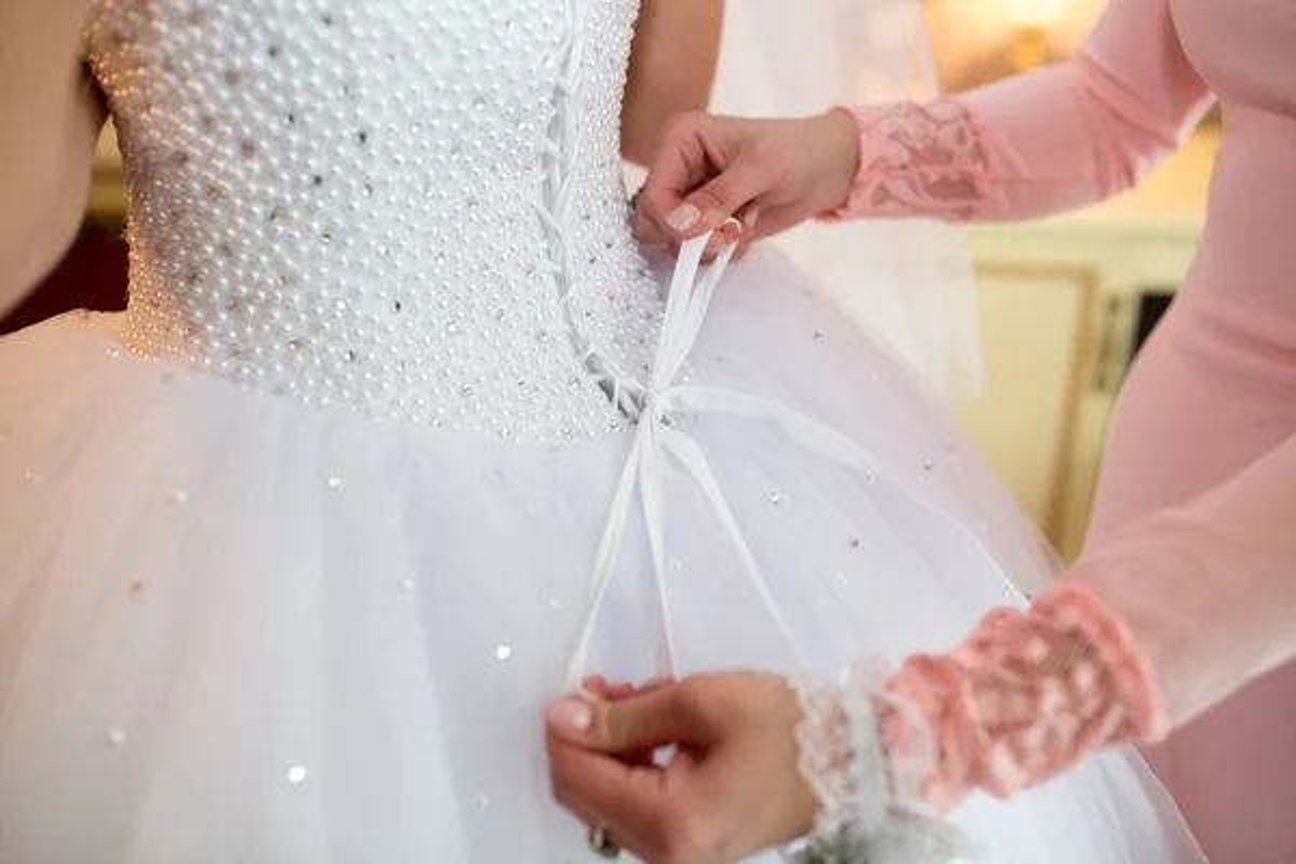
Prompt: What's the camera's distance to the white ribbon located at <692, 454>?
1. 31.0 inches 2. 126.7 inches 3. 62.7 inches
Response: 1

